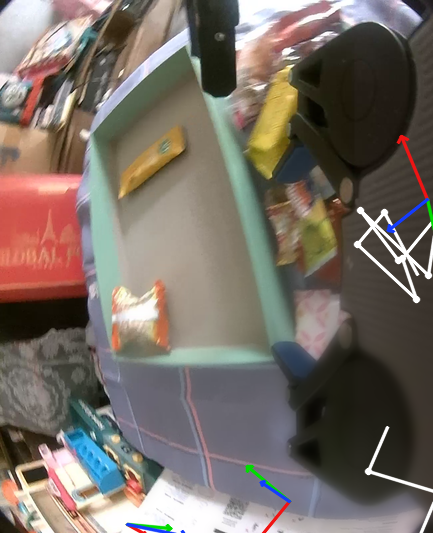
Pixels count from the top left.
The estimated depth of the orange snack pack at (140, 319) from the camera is 27.4 cm.
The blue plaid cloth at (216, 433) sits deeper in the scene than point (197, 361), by 4.9 cm.
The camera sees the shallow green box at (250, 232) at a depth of 19.1 cm.
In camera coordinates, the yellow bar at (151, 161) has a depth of 31.2 cm.
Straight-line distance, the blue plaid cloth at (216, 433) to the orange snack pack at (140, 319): 18.4 cm.
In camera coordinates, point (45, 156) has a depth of 61.9 cm.
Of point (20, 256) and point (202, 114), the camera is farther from point (20, 256).
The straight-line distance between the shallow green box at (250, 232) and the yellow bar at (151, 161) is 20.3 cm.
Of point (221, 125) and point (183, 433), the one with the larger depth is point (183, 433).
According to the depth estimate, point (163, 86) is 29.9 cm from the camera.
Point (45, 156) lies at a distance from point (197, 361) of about 80.5 cm.
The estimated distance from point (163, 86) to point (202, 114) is 9.8 cm.
